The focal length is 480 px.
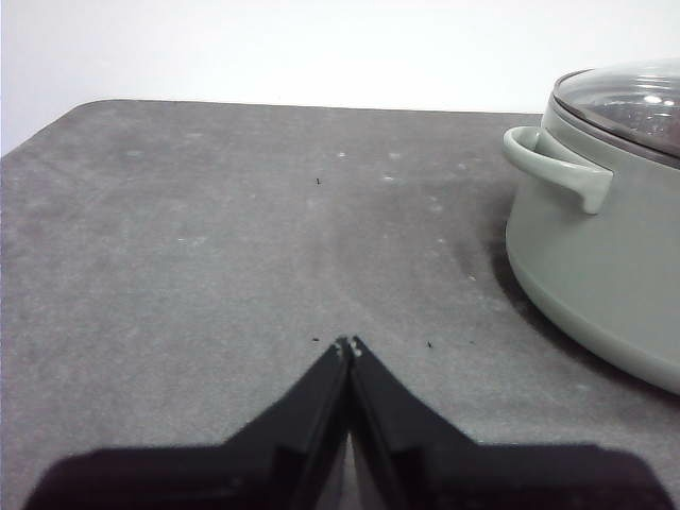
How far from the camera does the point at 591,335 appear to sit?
0.919 ft

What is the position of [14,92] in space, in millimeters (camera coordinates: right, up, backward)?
(-481, 235, -697)

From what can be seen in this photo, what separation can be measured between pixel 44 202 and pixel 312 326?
0.969ft

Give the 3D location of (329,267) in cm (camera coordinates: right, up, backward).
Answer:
(-1.4, -0.9, -37.7)

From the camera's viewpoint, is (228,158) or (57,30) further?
(57,30)

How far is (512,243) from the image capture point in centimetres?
34.3

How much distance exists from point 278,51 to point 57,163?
0.34 m

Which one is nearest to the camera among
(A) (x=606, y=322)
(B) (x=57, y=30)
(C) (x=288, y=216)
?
(A) (x=606, y=322)

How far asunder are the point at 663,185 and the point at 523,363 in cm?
12.9

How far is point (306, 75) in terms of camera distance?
72.6cm

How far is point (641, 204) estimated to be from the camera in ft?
0.79

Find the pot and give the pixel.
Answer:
[595, 244]

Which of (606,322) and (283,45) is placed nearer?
(606,322)

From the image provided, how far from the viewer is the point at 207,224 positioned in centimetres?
42.1

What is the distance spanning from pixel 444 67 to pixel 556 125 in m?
0.49

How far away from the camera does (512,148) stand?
0.886 ft

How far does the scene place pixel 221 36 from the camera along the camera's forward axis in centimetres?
68.9

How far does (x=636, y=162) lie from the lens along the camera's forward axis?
23.7 cm
